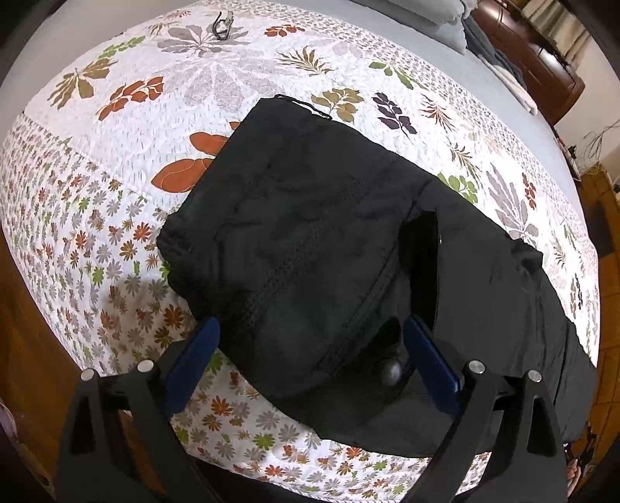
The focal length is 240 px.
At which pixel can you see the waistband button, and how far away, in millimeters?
(391, 371), 114 millimeters

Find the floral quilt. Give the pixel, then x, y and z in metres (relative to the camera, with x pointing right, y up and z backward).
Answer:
[116,174], at (-0.161, 0.066, -0.138)

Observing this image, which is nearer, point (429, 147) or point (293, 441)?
point (293, 441)

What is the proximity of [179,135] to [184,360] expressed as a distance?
18.3 centimetres

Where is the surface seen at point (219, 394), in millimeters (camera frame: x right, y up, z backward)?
(-57, -88, -122)

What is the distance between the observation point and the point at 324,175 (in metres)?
0.136

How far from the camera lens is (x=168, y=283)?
13.0 cm

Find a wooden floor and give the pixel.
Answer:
(23, 348)

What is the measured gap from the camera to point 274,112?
142mm

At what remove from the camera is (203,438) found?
0.358 ft

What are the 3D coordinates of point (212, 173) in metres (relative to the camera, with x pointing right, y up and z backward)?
(-0.059, 0.049, -0.128)

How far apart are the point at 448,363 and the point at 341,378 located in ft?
0.199

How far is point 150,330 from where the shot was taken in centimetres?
12.2

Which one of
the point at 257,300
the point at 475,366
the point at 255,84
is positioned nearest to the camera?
the point at 475,366

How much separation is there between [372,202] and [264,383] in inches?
4.79

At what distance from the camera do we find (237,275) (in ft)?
0.368

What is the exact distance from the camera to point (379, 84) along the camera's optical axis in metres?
0.294

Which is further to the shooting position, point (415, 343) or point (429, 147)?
point (429, 147)

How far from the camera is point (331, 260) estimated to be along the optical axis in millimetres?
125
